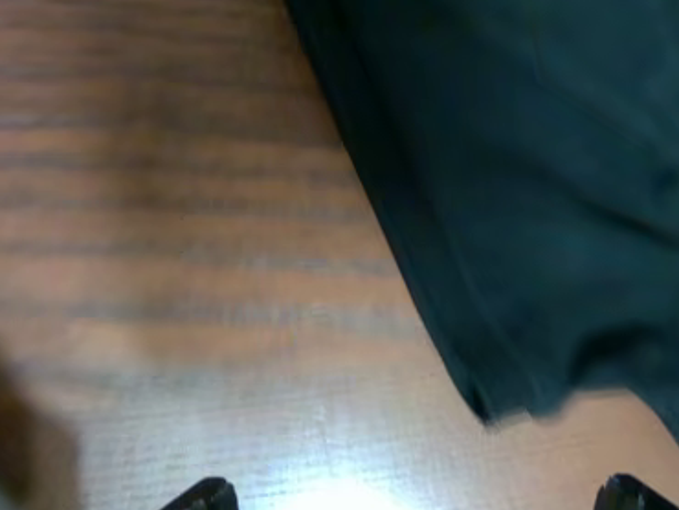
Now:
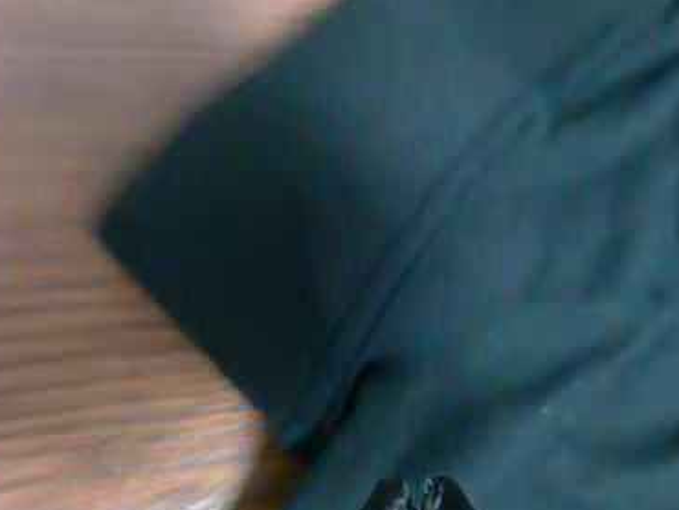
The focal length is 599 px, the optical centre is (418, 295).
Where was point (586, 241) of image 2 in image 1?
out of view
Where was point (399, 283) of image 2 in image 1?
out of view
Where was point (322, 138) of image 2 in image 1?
out of view
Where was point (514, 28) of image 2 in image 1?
out of view
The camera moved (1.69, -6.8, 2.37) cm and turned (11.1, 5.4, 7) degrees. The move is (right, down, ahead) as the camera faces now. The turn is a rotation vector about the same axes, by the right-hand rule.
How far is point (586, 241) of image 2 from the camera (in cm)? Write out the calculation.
Match in image 1: out of view, so can't triangulate
Depth ≈ 19.9 cm
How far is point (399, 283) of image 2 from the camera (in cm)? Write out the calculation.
Match in image 1: out of view, so can't triangulate
Depth ≈ 17.4 cm
